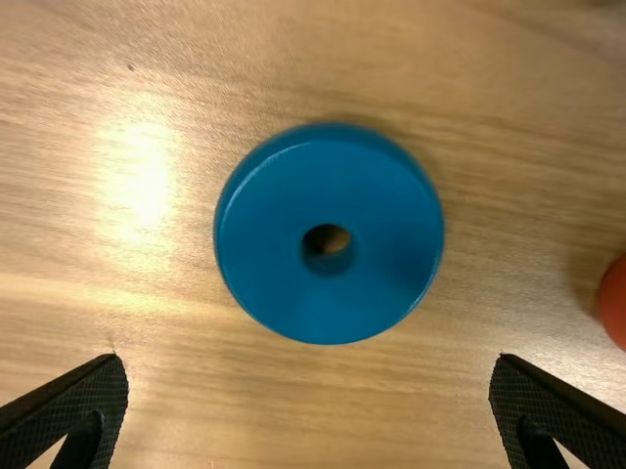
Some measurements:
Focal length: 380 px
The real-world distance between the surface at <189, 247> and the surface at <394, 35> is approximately 0.091 metres.
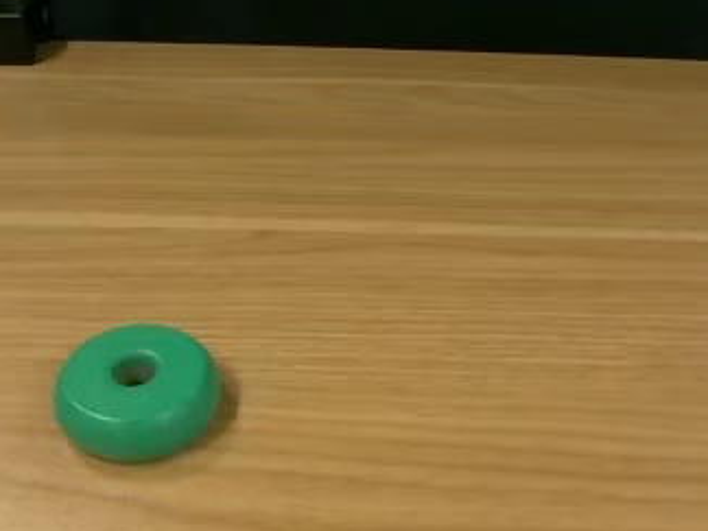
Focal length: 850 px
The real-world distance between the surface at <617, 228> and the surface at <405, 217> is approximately 0.105 metres.
